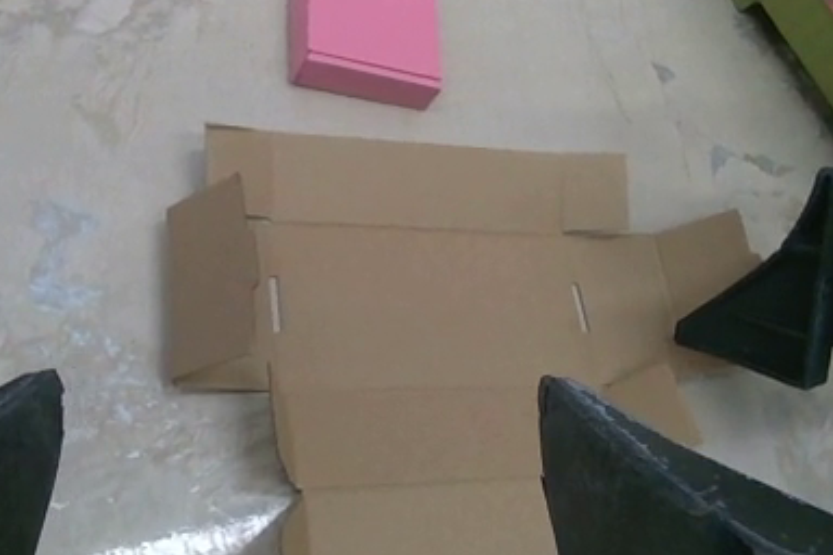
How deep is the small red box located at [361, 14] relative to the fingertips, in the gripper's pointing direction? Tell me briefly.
Roughly 34.5 centimetres ahead of the tips.
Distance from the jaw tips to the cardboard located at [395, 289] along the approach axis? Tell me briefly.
20.1 centimetres along the approach axis.
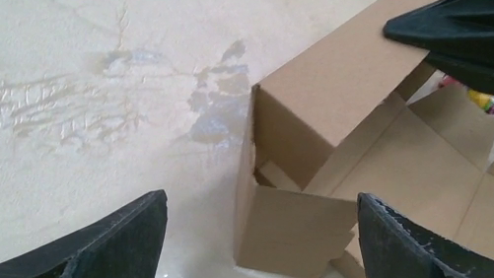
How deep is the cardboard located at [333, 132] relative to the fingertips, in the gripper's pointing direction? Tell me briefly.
Roughly 3.9 centimetres ahead of the tips.
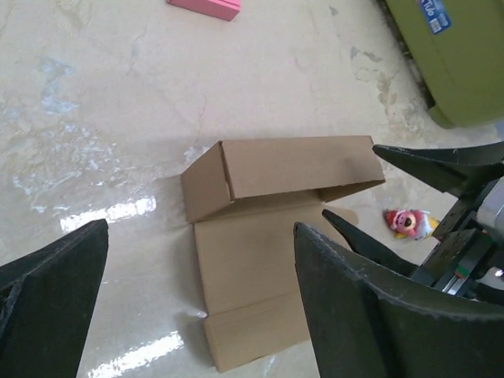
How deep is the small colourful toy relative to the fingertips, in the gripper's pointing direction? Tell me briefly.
Roughly 16.9 centimetres ahead of the tips.
